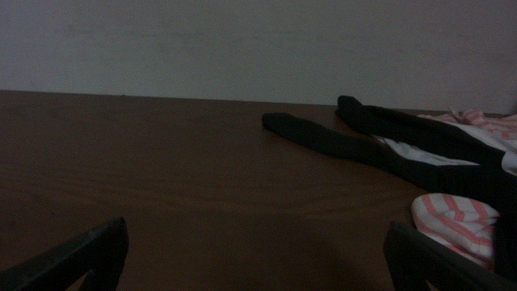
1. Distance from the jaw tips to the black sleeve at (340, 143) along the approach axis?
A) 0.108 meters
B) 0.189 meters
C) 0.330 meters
C
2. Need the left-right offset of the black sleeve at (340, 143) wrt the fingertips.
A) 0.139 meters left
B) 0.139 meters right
B
